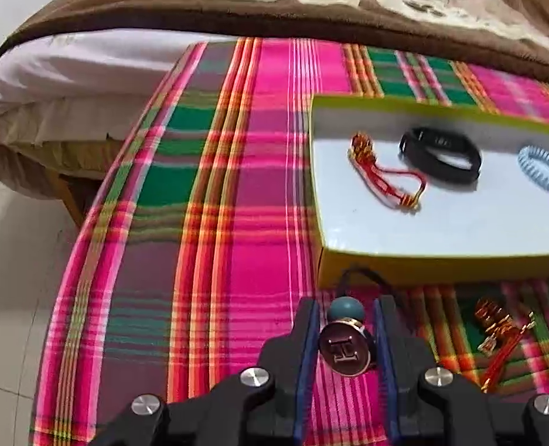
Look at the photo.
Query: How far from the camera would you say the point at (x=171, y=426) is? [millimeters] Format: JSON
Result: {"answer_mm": 73}
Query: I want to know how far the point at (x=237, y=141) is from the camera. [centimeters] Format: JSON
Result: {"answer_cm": 27.1}
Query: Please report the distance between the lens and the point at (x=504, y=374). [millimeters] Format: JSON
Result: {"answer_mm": 154}
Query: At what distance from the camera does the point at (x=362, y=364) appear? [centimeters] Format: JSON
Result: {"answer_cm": 10.7}
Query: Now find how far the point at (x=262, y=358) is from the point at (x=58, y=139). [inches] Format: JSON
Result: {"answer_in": 23.9}
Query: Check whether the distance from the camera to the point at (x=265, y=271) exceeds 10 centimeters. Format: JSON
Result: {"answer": true}
